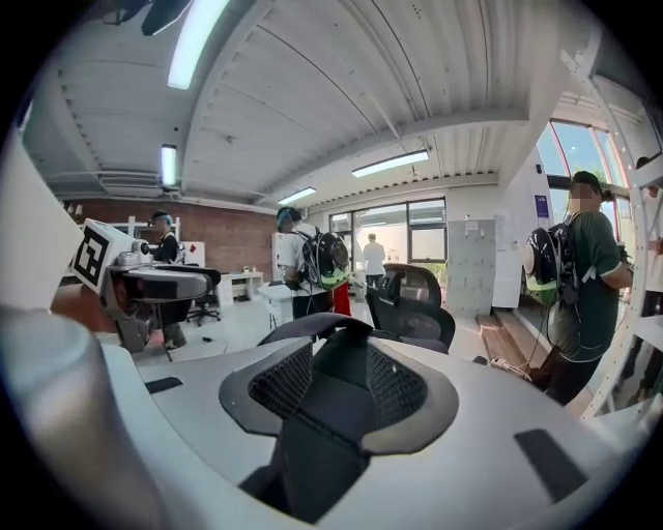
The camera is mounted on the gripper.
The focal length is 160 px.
Question: the depth at the black office chair located at (414, 294) (m)?
Answer: 0.6 metres

Question: What depth does the camera see the spot at pixel (196, 315) at (m)?
Answer: 2.4 metres

Question: Estimate the distance from the camera to the spot at pixel (229, 163). Answer in m.
Answer: 2.2 metres

Question: Any idea how far the spot at pixel (453, 147) is from the black office chair located at (414, 294) (m)?
Answer: 2.9 metres

Question: Estimate the distance from the camera to the spot at pixel (453, 147). Answer in m.
Answer: 1.8 metres

Question: Estimate the extra distance from the camera to the spot at pixel (242, 176) compared with the spot at pixel (363, 144). Answer in m.
Answer: 0.9 metres

